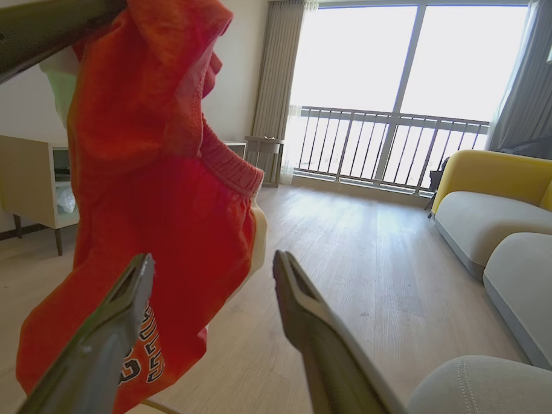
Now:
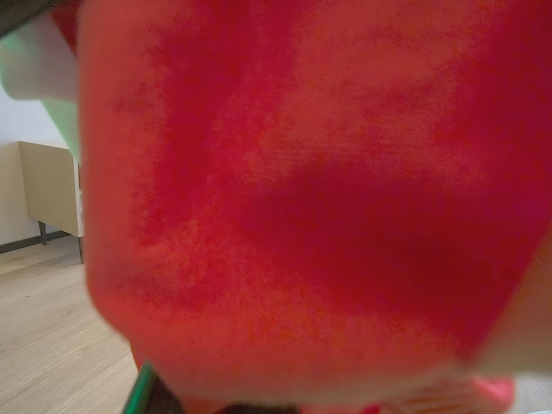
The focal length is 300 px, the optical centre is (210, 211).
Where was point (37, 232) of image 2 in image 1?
[12, 226]
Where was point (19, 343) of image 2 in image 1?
[1, 329]
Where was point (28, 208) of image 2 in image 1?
[3, 201]
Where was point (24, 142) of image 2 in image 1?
out of view
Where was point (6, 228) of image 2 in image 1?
out of view
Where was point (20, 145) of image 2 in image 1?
out of view
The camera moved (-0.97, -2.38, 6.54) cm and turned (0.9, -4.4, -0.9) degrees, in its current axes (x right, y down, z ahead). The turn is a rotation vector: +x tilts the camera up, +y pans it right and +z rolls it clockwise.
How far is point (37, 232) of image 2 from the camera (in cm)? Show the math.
Match in image 1: (12, 226)
Lens distortion: small
Corrected for the turn = (12, 226) rotated by (-0.9, 4.4, 0.9) degrees = (43, 227)
Parallax in x = 43 - 37 = 6 px, too small to triangulate
Depth ~ 148.0 cm
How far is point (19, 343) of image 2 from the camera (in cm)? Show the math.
Match in image 1: (1, 329)
Lens distortion: small
Corrected for the turn = (1, 329) rotated by (-0.9, 4.4, 0.9) degrees = (31, 326)
Parallax in y = 326 - 343 = -17 px
Pixels from centre = 326 - 211 = 115 px
Depth = (focal length * move down - pixels from centre * move ahead) / parallax = (300 * (-2.38) - 115 * 6.54) / (-17) = (-714 - 752.1) / (-17) = -1466.1 / (-17) = 86.2 cm
